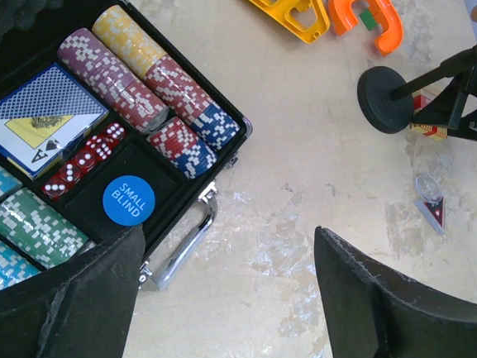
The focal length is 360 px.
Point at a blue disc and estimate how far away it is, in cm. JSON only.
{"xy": [129, 200], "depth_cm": 35.0}
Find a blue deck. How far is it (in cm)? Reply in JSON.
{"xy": [39, 118], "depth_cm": 31.0}
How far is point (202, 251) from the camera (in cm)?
38.6
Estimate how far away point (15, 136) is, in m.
0.30
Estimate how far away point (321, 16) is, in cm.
44.9
